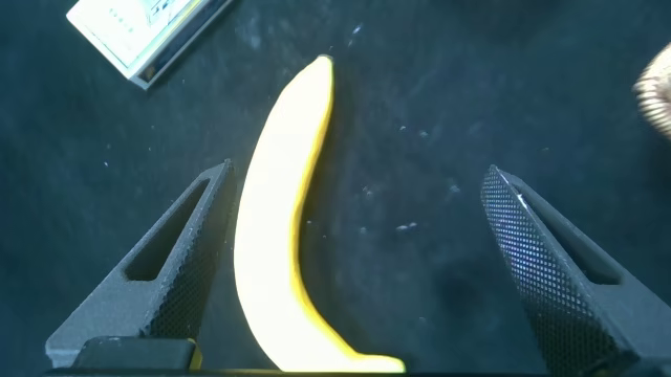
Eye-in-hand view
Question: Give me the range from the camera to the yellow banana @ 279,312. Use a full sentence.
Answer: Measured from the camera, the yellow banana @ 279,312 is 17.4 centimeters away.

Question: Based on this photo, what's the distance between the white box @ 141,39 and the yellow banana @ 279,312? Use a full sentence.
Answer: The actual distance between the white box @ 141,39 and the yellow banana @ 279,312 is close to 18.0 centimeters.

